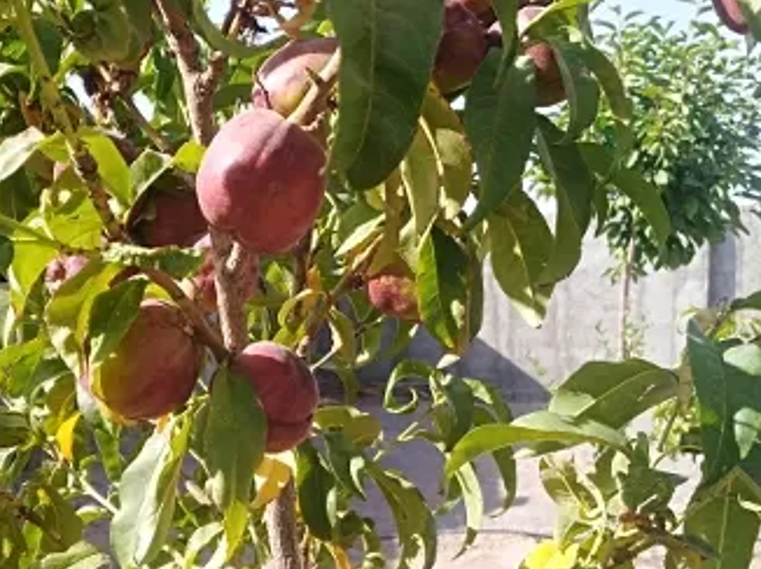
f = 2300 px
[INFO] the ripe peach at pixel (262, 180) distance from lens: 1048 millimeters
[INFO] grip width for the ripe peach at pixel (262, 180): 59 millimeters
